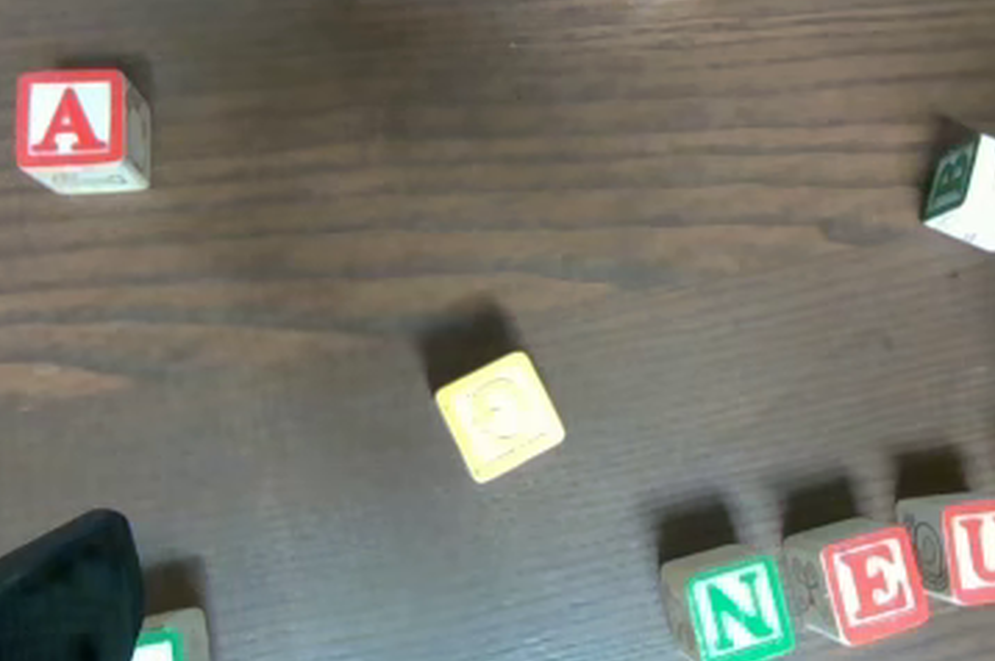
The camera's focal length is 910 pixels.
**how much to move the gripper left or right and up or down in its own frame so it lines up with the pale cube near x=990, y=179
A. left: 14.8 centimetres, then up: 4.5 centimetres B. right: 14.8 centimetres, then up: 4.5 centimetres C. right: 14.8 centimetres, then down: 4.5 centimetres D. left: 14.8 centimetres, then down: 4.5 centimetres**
C

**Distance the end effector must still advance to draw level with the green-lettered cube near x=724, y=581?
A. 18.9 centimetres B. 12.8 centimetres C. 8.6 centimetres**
B

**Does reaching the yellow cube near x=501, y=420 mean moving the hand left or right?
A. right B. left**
B

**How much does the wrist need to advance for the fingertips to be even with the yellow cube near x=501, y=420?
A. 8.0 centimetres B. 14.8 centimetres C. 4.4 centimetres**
B

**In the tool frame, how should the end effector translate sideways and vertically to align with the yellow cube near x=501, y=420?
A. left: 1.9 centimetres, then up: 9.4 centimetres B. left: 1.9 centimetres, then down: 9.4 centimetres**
B

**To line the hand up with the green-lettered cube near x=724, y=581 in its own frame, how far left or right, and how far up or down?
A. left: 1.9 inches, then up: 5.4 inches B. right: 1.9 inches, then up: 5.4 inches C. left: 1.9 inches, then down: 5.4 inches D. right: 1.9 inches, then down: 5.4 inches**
D

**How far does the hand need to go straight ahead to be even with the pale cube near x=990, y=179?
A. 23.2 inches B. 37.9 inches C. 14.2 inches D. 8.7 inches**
D

